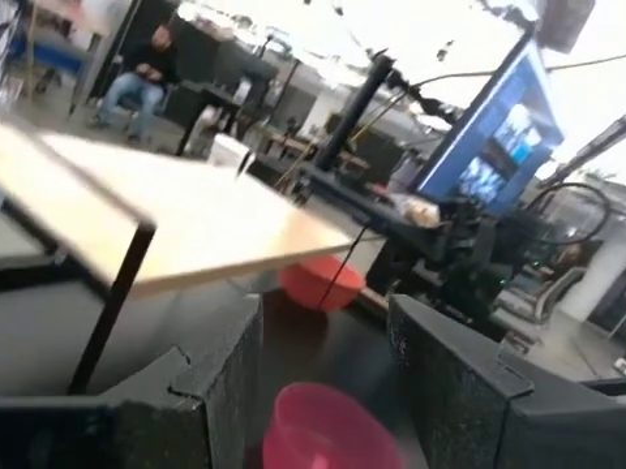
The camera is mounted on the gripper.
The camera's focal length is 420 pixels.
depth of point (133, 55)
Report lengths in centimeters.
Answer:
401.9 cm.
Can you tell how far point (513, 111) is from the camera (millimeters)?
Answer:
1081 mm.
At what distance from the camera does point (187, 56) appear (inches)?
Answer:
173.1 in.
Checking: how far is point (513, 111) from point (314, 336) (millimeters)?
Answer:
835 mm.
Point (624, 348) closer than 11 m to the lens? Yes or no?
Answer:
Yes.
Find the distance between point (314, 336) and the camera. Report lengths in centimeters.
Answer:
58.1 cm.
